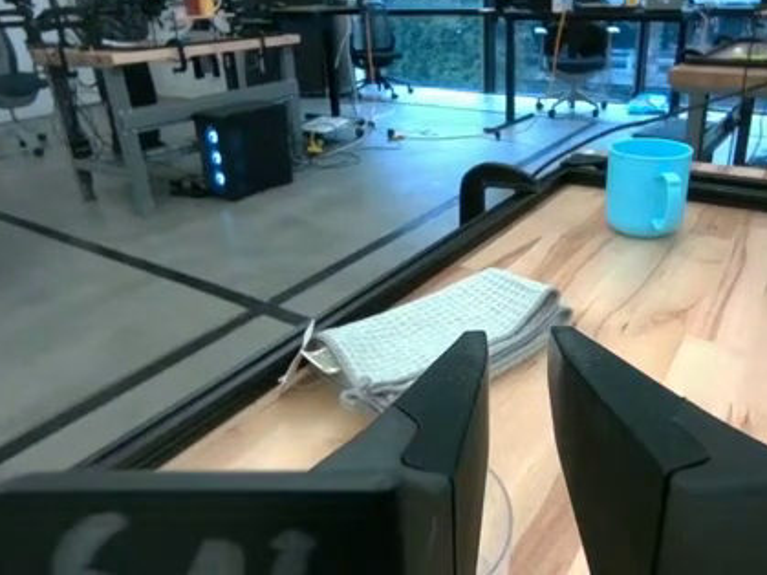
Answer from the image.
Prompt: Distance of the bright-blue mug from the lens? Tell me briefly.
Response: The estimated depth of the bright-blue mug from the camera is 59.6 centimeters.

Prompt: Any idea how wide the bright-blue mug is? Tell me briefly.
Response: To grasp the bright-blue mug, the gripper must open about 8.0 centimeters.

